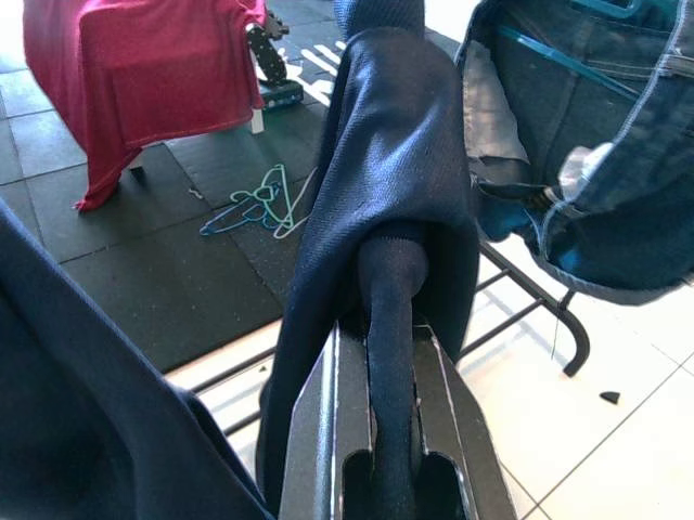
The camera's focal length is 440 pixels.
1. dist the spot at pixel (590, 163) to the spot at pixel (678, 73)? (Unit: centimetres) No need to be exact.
A string stretched from the spot at pixel (590, 163) to the spot at pixel (678, 73) would measure 10 centimetres.
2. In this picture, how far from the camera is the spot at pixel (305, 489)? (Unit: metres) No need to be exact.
The camera is separated from the spot at pixel (305, 489) by 0.06 metres.
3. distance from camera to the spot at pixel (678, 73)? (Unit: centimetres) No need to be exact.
In this image, the depth of the spot at pixel (678, 73) is roughly 32 centimetres.
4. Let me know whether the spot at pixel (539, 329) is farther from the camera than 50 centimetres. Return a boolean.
true
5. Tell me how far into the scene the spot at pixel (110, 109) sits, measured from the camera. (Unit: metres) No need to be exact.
The camera is separated from the spot at pixel (110, 109) by 1.13 metres.
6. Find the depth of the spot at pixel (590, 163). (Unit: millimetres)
The spot at pixel (590, 163) is at a depth of 404 millimetres.
